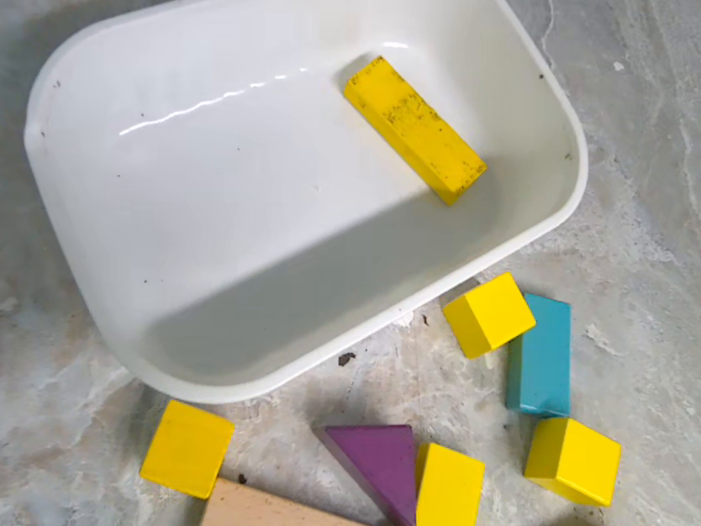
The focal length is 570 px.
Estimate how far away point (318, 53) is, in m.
0.33
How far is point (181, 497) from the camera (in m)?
0.25
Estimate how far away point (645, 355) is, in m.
0.33
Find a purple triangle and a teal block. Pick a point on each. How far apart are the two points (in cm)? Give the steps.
Purple triangle: pixel (375, 450), depth ≈ 24.9 cm
Teal block: pixel (537, 353), depth ≈ 29.9 cm
Difference in the image plane ≈ 9.2 cm
Depth difference = 29.9 − 24.9 = 5.0 cm
Total distance = √(difference in the image plane² + depth difference²) = √(9.2² + 5.0²) = 10.5 cm
